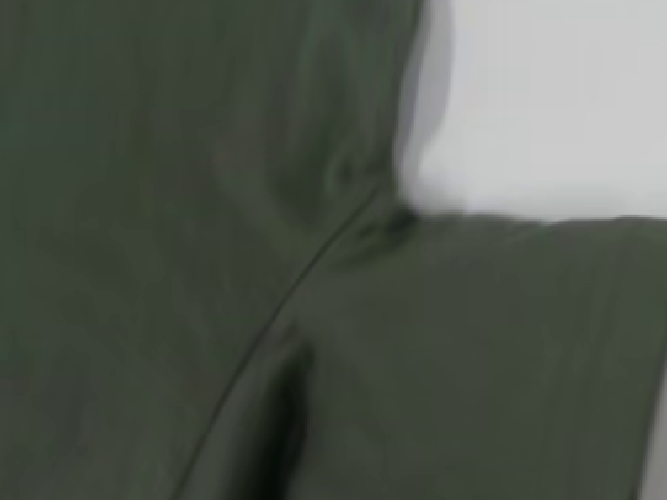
**Compute the depth of the point at x=645, y=214 in camera coordinates. Answer in a sentence.**
Relative to the camera, the point at x=645, y=214 sits at a depth of 27.2 cm.

**Length of the straight line joining the point at x=349, y=484 and the point at x=260, y=49? Answer in a sentence.**
Measured in 3D, the distance from the point at x=349, y=484 to the point at x=260, y=49 is 14.9 cm.

**Looking at this photo, what's the depth of the point at x=288, y=349? Answer in a sentence.**
Along the camera's viewing axis, the point at x=288, y=349 is 28.4 cm out.

